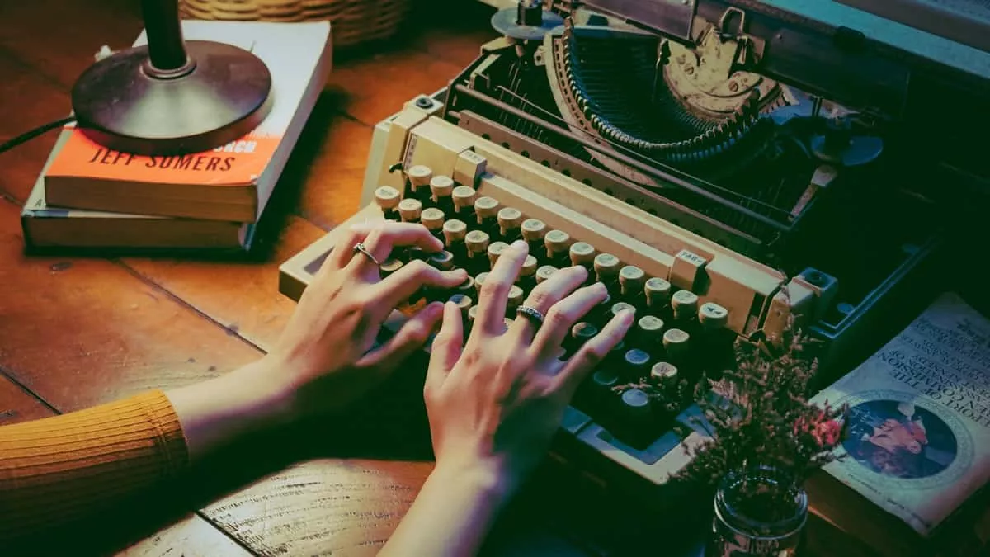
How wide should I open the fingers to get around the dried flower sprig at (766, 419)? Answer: 0.10 metres
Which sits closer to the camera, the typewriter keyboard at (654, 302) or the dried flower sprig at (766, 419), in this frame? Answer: the dried flower sprig
